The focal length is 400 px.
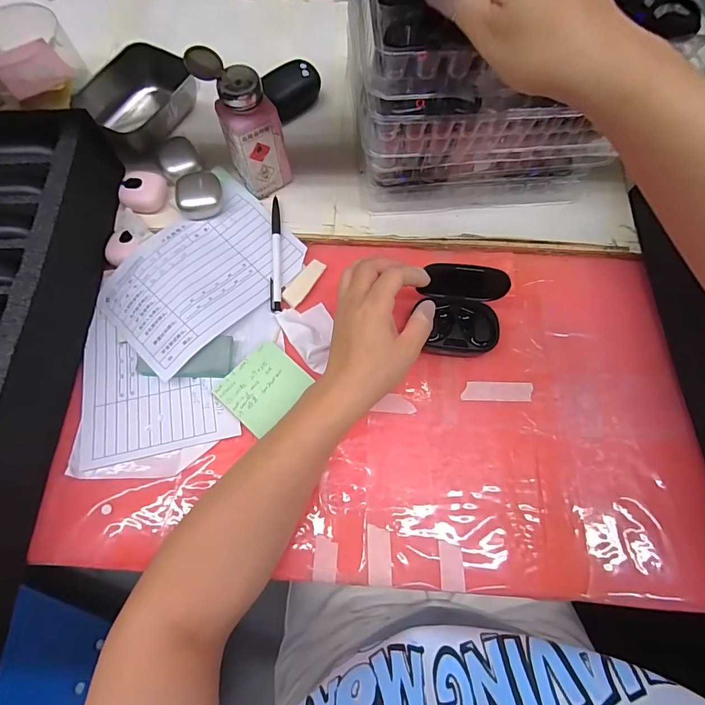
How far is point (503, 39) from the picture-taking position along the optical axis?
0.773ft

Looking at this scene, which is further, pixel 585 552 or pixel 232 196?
pixel 232 196

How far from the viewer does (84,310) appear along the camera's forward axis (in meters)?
0.414

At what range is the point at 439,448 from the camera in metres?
0.383

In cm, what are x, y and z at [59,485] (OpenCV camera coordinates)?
(-26.4, 11.9, 36.0)

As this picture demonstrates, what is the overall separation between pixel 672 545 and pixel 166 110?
2.255ft

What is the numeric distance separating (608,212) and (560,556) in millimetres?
372

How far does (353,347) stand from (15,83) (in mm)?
549

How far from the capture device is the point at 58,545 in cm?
34.4

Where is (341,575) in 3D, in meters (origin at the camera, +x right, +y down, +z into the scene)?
(-0.009, 0.185, 0.339)

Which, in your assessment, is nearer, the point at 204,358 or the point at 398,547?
the point at 398,547

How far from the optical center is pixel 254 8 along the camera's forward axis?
1.925 feet

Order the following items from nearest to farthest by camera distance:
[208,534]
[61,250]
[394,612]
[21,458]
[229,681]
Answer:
[208,534], [21,458], [61,250], [394,612], [229,681]

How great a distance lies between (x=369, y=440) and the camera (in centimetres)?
38.4

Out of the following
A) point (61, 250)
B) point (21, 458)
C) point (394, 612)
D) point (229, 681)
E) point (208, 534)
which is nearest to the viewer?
point (208, 534)

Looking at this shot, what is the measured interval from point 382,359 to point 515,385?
0.166 m

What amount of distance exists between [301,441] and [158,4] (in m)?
0.690

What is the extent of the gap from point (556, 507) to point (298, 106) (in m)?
0.544

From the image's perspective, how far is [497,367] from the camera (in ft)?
1.365

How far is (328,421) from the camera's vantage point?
31.8cm

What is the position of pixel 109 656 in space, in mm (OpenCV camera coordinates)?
(-159, 199, 265)

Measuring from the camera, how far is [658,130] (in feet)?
0.707
